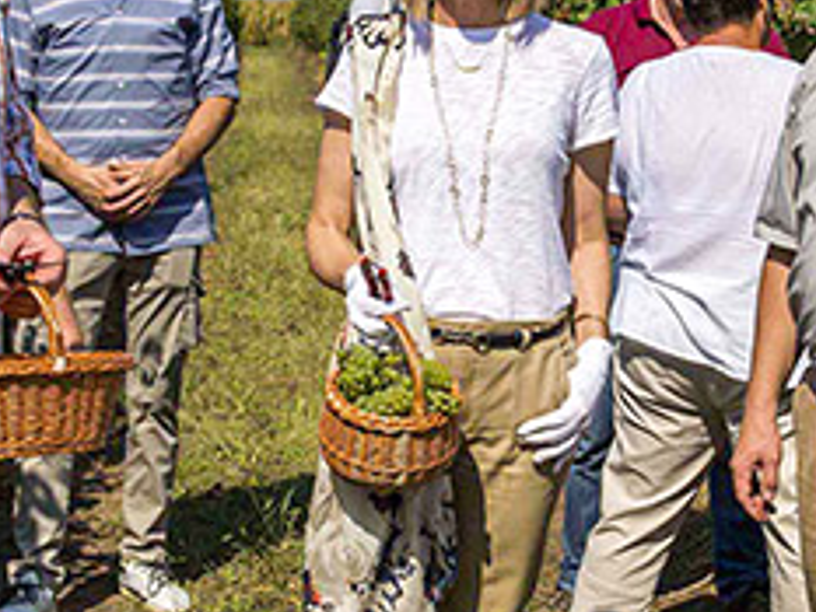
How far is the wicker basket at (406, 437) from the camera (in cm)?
285.7
